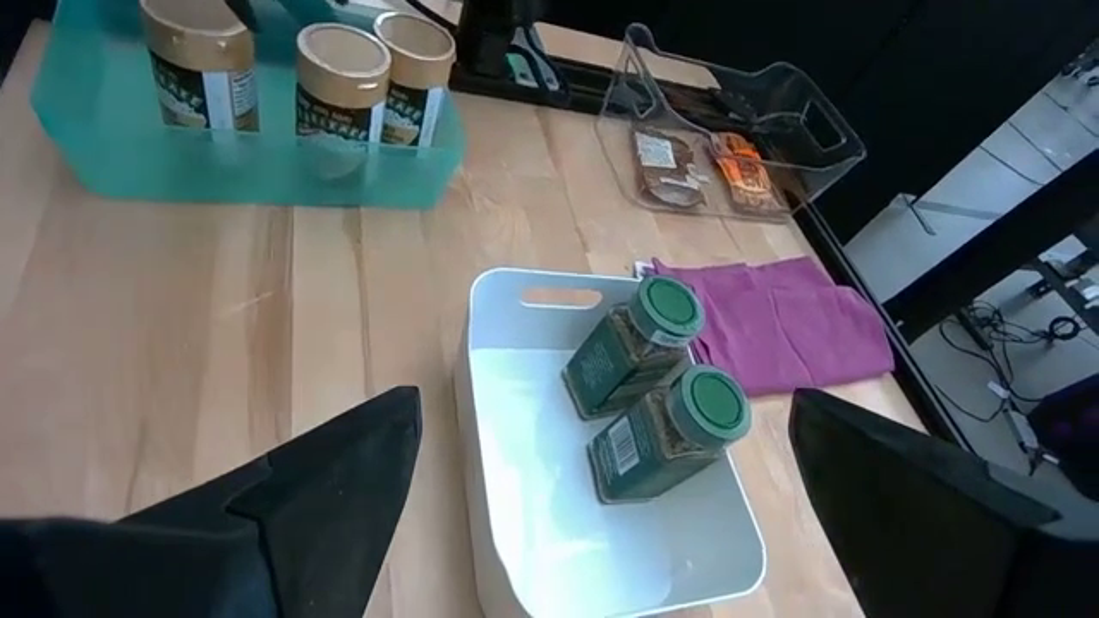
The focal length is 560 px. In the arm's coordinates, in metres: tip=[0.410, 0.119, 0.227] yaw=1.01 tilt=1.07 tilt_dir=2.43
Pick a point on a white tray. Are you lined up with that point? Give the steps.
White tray: pixel (516, 514)
Going straight down, the gripper lands: below the picture
Gap right in the picture ~ 0.034 m
Gap up in the picture ~ 0.064 m
Picture right, in the arm's axes = (cos(yaw), sin(yaw)) = (cos(1.01), sin(1.01)) = (0.532, 0.847)
Picture up, in the arm's axes = (-sin(yaw), cos(yaw)) = (-0.847, 0.532)
Move = gap right * picture right + gap up * picture up = 0.034 * (0.532, 0.847) + 0.064 * (-0.847, 0.532) = (-0.036, 0.063) m
Goal = tip + move = (0.410, 0.119) + (-0.036, 0.063) = (0.374, 0.182) m
Length of the move = sqrt((-0.036)**2 + 0.063**2) = 0.073 m
Lined up (within 0.02 m)? 0.073 >= 0.02, so no
